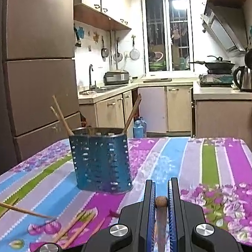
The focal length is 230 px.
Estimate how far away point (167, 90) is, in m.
3.135
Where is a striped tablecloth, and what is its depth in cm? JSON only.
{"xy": [213, 165], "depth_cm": 62.5}
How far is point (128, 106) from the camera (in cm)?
271.3
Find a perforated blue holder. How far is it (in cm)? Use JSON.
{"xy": [101, 165], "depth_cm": 49.9}
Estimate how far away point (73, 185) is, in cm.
54.7
